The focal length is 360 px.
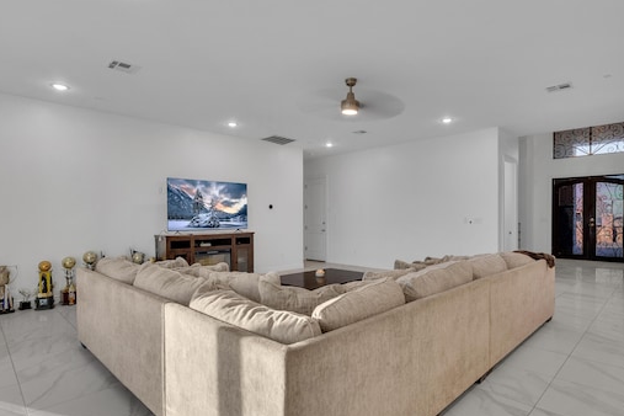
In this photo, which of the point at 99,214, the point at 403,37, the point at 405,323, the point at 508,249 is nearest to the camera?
the point at 405,323

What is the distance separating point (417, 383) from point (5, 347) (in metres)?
3.40

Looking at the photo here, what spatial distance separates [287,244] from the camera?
7182 mm

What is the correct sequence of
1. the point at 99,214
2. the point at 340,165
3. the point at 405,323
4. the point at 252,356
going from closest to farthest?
the point at 252,356 < the point at 405,323 < the point at 99,214 < the point at 340,165

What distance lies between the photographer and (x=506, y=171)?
20.7ft

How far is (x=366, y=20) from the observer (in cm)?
269

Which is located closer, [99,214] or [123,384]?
[123,384]

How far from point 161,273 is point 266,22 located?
6.43 ft

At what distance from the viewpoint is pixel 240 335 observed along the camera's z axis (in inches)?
51.1

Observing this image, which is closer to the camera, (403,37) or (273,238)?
(403,37)

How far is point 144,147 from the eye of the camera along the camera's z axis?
17.8 ft

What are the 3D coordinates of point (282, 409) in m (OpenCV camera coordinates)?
(-0.09, 0.64, 1.11)

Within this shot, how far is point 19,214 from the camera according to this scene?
444 cm

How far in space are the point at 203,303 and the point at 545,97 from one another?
4.69 metres

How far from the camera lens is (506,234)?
20.1ft

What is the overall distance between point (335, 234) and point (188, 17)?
6166mm

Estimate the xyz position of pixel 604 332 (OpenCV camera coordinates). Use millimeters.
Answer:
(2706, 1154, 3139)

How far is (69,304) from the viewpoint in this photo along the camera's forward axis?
14.9 ft

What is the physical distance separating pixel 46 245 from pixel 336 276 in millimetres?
3649

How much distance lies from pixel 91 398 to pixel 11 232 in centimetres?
323

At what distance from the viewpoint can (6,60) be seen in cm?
349

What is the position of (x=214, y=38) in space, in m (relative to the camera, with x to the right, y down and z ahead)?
(-0.79, -1.38, 3.01)
